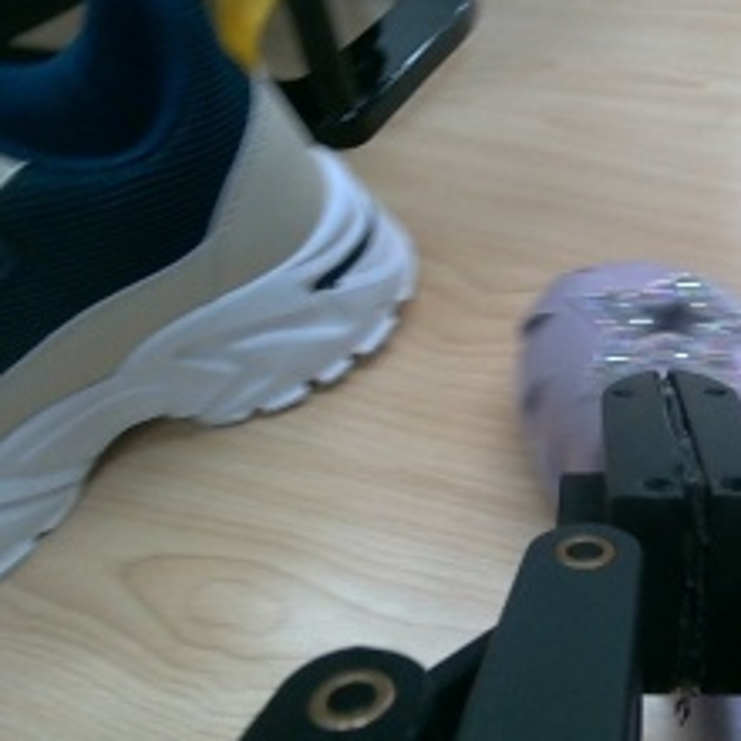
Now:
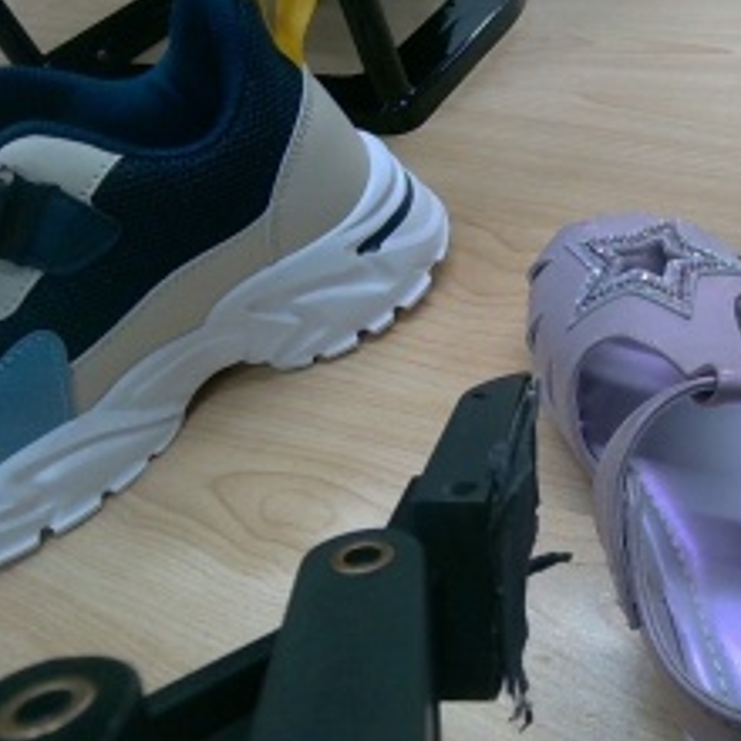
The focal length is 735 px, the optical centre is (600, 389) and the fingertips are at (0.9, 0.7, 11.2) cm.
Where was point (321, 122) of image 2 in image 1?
[275, 139]
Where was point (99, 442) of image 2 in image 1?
out of view
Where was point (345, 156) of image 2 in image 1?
[301, 180]
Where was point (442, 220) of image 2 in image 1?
[408, 256]
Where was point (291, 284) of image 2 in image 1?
[230, 326]
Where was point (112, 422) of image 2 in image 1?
out of view
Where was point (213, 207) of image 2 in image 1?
[140, 233]
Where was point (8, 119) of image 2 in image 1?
out of view
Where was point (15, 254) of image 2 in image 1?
out of view
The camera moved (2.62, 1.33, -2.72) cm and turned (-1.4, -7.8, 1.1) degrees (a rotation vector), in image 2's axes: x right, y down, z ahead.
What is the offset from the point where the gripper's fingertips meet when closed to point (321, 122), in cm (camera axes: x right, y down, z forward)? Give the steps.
Match in image 1: (275, 139)
Lens distortion: small
With the camera's turn undone = (275, 139) rotated by (1.4, 7.8, -1.1) degrees = (382, 137)
Shift in x = 382 - 321 = 61 px
Pixels from centre = 382 - 600 = -218 px
Depth = (focal length × move right - pixels from centre × move ahead) / shift = (735 × 2.62 - (-218) × (-2.72)) / 61 = (1925.7 - 592.96) / 61 = 1332.74 / 61 = 21.8 cm
Right of the camera = (x - centre x) × depth / focal length = (321 - 600) × 21.8 / 735 = -8.3 cm
Down from the camera = (y - centre y) × depth / focal length = (122 - 389) × 21.8 / 735 = -7.9 cm
From the fingertips = (right, down, depth) - fingertips = (-8.3, -7.9, 21.8) - (0.9, 0.7, 11.2) = (-9.2, -8.6, 10.6) cm
Is that point where the fingertips would close? no
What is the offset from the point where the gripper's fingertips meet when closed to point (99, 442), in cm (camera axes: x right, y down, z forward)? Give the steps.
Match in image 1: out of view, so can't triangulate
Estimated depth ≈ 21.3 cm
Right of the camera ≈ -14.7 cm
Down from the camera ≈ 1.6 cm
From the fingertips = (right, down, depth) - fingertips = (-14.7, 1.6, 21.3) - (0.9, 0.7, 11.2) = (-15.6, 0.9, 10.1) cm
Is that point where the fingertips would close? no
